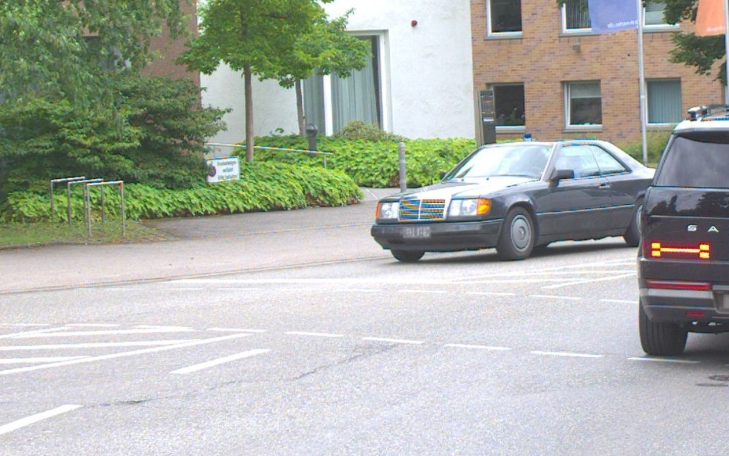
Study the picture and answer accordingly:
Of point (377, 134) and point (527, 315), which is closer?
point (527, 315)

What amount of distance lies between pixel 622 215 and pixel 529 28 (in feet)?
162

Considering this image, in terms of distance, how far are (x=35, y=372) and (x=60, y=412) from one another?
195cm

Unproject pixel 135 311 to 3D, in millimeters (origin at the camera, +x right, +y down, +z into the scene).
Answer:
(-1988, 717, 20764)

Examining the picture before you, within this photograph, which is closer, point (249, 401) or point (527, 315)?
point (249, 401)

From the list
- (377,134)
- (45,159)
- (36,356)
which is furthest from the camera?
(377,134)

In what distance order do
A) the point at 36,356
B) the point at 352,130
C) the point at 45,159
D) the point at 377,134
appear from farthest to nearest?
1. the point at 352,130
2. the point at 377,134
3. the point at 45,159
4. the point at 36,356

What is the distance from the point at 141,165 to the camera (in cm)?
3576

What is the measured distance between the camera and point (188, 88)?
37108 millimetres

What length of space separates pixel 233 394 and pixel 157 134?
2205 cm

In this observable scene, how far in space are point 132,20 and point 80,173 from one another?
3.93m

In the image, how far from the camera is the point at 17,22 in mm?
28997

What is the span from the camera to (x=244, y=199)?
37199mm

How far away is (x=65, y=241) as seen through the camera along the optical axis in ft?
99.3

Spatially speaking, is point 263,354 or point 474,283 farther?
point 474,283

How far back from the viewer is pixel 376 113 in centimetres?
5070

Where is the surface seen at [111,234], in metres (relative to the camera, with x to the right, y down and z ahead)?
(-3.39, 0.09, 32.08)

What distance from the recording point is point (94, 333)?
1857 centimetres

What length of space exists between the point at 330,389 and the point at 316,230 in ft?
63.8

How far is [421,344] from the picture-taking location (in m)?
17.4

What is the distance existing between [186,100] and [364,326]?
1835 centimetres

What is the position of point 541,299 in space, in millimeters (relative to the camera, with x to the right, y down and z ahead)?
(1573, 631, 21186)

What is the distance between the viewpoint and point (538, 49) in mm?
76221
